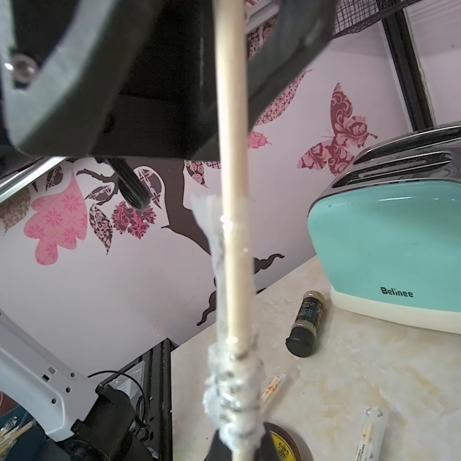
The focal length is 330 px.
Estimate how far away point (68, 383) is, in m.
0.40
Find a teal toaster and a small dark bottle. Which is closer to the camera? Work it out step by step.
Teal toaster: pixel (440, 241), depth: about 35.3 cm
Small dark bottle: pixel (299, 341), depth: about 50.2 cm
Comparison: 35.3 < 50.2
Closer to the camera: teal toaster
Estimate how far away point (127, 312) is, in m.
0.74
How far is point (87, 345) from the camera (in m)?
0.75
